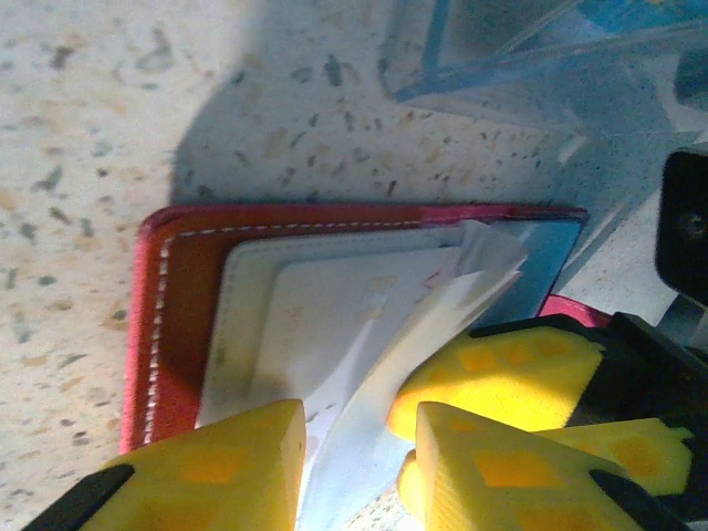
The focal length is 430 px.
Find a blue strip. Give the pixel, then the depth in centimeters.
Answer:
(548, 270), 16.3 centimeters

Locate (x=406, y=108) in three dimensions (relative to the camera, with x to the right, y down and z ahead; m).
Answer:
(0.010, -0.030, 0.083)

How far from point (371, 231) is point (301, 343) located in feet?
0.089

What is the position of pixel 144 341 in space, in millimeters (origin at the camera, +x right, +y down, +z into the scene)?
(-33, 12, 68)

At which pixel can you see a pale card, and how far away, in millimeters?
[333,321], 93 millimeters

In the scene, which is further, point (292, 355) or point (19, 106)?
point (292, 355)

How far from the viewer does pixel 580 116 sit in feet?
0.420

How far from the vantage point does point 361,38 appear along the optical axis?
6.9 centimetres

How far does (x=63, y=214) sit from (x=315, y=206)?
39mm

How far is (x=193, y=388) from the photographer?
78 millimetres

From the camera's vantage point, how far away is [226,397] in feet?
0.275

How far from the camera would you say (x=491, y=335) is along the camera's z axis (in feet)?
0.458

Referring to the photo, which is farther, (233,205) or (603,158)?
(603,158)

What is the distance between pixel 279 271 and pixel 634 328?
125mm

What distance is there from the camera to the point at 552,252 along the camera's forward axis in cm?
15.7

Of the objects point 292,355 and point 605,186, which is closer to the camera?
point 292,355

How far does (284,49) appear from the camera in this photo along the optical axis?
0.062 meters

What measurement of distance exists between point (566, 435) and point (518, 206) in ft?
0.215

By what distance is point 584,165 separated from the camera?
14.9 cm
